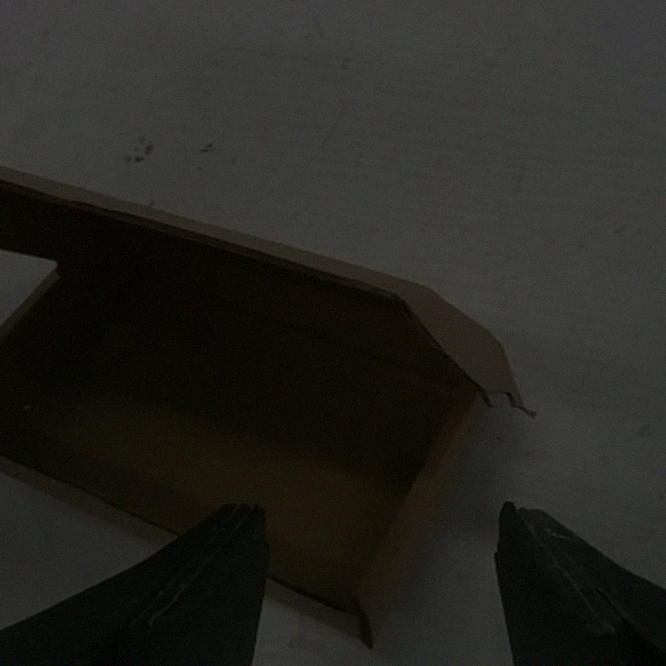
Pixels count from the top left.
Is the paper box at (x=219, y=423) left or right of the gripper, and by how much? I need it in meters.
left: 0.046 m
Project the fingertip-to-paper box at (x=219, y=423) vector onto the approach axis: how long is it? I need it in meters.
0.057 m
